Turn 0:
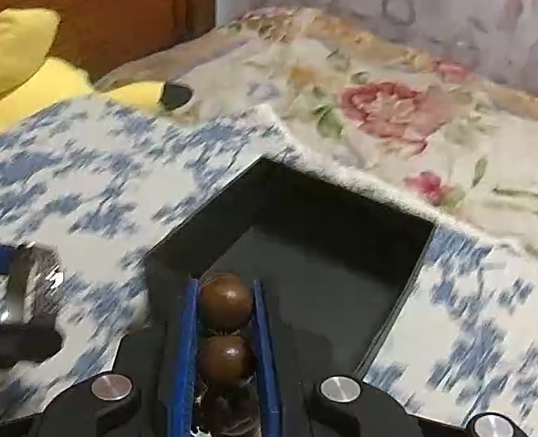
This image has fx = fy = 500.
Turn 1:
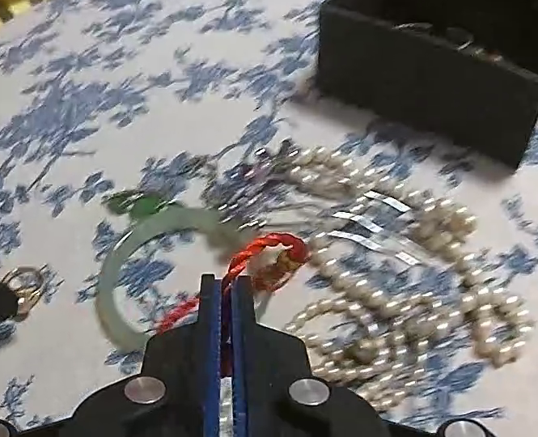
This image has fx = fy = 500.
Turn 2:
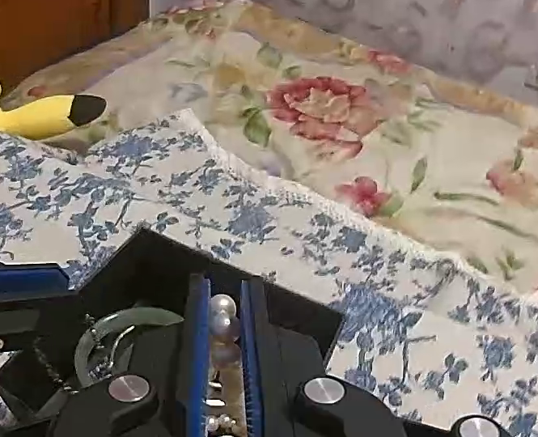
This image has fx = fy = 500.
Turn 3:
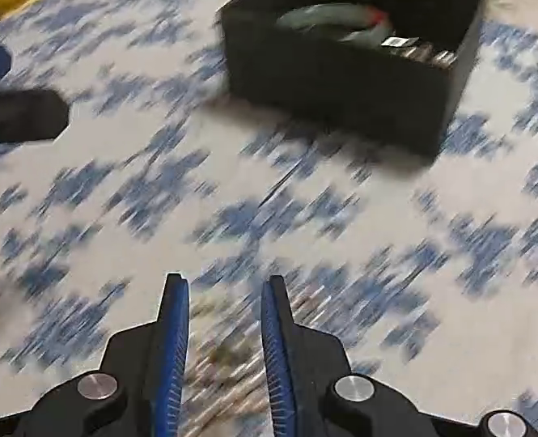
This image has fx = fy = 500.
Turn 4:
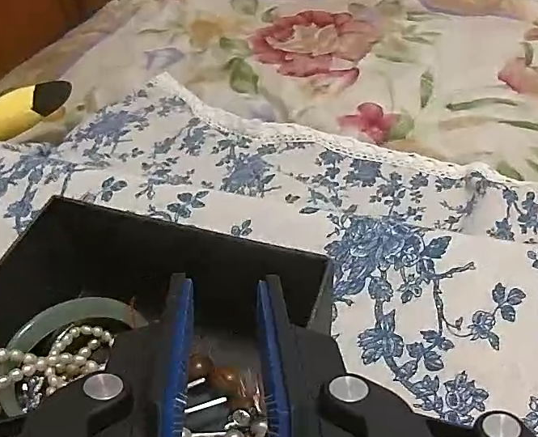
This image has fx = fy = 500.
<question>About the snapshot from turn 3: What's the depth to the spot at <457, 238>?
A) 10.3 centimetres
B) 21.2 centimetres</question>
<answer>B</answer>
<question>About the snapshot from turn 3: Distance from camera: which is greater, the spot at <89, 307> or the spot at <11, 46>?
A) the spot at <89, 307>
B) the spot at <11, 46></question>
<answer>B</answer>
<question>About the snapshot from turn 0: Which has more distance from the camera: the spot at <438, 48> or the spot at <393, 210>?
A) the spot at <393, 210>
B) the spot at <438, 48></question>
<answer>B</answer>
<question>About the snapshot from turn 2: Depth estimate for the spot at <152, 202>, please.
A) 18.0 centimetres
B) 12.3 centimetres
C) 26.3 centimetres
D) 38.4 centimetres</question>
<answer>D</answer>
